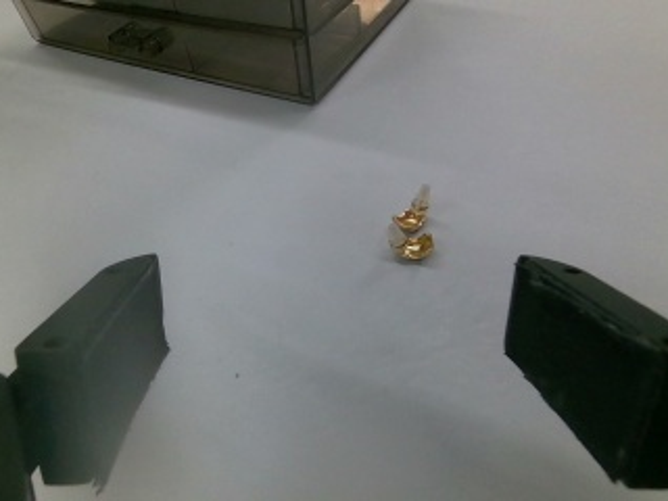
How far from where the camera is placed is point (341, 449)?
12.6 centimetres

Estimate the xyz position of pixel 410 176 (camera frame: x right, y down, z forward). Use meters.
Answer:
(0.031, -0.031, 0.192)

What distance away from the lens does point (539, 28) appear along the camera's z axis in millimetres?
257

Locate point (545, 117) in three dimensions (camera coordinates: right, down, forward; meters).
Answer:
(0.093, -0.059, 0.209)

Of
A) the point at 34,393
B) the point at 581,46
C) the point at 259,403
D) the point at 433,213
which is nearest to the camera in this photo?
the point at 34,393

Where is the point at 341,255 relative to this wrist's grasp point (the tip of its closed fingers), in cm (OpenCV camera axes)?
(0.4, -0.7, 5.5)

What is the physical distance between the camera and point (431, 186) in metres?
0.19

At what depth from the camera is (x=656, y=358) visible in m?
0.07

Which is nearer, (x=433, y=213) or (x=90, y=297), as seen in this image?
(x=90, y=297)

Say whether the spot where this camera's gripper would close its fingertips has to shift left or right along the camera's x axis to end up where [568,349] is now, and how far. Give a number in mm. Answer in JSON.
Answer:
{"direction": "right", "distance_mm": 42}

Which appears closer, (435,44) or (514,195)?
(514,195)

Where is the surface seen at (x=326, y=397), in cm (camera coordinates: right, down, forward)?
(-0.2, 4.4, 13.5)

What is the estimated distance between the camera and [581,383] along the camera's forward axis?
0.08 metres

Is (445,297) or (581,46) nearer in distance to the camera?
(445,297)

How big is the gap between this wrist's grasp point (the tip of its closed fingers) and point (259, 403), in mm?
48

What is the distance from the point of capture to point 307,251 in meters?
0.17

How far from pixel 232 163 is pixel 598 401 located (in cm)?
16.9

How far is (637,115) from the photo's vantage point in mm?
206

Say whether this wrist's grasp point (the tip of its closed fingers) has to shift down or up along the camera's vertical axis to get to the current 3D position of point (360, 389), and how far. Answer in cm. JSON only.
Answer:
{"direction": "down", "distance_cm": 3.3}

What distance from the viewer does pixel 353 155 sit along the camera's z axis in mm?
202

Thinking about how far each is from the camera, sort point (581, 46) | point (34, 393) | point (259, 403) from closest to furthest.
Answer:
point (34, 393) < point (259, 403) < point (581, 46)

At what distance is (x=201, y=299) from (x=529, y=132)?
0.508ft

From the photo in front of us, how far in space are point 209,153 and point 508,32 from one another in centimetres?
17.6

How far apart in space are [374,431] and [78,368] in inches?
3.54

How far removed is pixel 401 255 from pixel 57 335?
4.77 inches

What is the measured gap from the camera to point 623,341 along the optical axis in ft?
0.23

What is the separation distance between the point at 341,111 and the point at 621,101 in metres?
0.12
